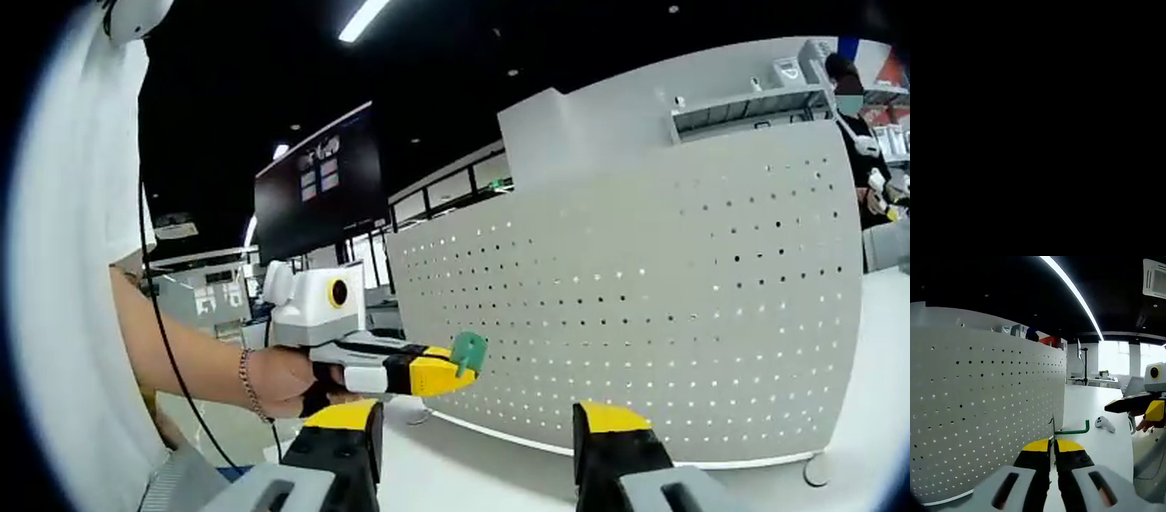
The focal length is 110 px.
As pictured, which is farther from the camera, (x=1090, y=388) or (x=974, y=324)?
(x=974, y=324)

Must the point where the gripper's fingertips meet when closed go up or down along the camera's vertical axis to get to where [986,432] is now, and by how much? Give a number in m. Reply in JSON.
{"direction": "down", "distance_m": 0.052}

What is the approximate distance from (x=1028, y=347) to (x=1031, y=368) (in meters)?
0.060

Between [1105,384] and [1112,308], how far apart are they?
260.6cm

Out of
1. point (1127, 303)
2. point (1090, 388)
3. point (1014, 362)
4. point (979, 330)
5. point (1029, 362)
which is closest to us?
point (979, 330)

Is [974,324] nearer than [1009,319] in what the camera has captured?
Yes

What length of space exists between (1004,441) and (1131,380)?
1447 mm

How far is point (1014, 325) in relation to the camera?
9.122ft

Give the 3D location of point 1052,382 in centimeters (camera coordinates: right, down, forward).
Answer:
(5.4, -0.7, 41.3)

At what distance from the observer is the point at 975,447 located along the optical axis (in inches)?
7.47

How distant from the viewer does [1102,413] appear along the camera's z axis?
0.673 meters

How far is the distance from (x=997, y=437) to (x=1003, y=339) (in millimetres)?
227

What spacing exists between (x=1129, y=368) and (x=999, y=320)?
564.3cm

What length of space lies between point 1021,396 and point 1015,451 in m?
0.163

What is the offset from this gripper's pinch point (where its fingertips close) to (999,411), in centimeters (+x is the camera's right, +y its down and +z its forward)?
(-10.1, 0.8, 11.9)

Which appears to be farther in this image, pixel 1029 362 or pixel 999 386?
pixel 1029 362

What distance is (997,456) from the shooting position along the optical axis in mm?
233

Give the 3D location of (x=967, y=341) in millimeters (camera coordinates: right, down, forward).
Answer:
(-132, -78, 167)

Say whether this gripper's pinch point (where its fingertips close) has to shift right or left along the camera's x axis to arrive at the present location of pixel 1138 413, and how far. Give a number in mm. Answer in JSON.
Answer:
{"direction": "right", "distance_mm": 197}

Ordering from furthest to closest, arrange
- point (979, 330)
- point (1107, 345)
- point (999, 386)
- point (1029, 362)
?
point (1107, 345)
point (1029, 362)
point (999, 386)
point (979, 330)

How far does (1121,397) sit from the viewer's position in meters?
1.055

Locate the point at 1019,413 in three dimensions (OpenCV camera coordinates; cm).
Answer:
(-5.0, 7.7, 29.3)

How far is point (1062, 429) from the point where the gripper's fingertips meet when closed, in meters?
0.436

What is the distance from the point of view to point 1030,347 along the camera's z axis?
0.303 meters

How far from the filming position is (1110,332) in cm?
379.5

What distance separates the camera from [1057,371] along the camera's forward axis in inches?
17.11

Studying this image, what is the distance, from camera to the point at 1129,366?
3985mm
